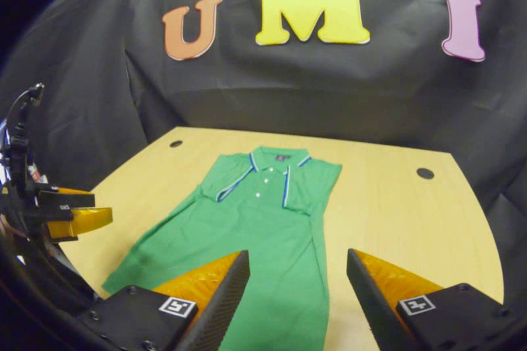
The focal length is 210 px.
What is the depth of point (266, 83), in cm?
64.8
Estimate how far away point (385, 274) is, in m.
0.10
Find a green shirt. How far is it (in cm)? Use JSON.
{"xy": [251, 211], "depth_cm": 41.8}
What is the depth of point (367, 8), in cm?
41.8
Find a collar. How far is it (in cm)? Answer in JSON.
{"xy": [266, 156], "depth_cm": 61.5}
